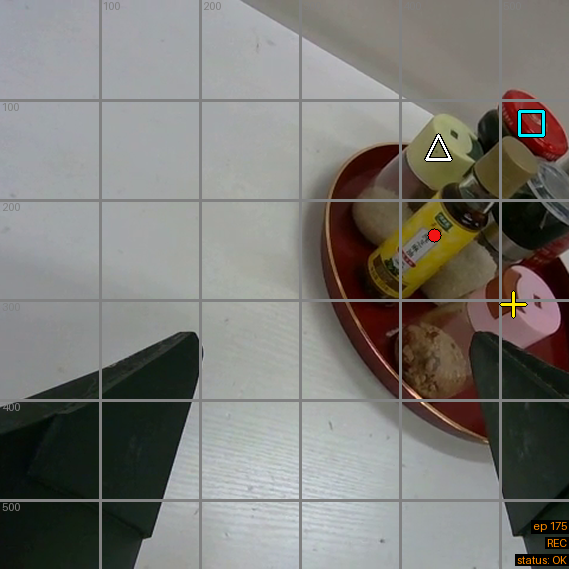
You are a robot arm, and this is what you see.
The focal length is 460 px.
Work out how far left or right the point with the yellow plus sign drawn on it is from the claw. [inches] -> right by 3.9
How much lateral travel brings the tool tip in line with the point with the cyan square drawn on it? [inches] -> right by 5.6
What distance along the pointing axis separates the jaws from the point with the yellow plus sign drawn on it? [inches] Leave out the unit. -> 3.2
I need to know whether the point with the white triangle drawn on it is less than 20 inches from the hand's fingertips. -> yes
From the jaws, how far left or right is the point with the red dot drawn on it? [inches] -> right by 2.4
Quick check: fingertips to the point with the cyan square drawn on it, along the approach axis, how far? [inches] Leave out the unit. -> 9.1
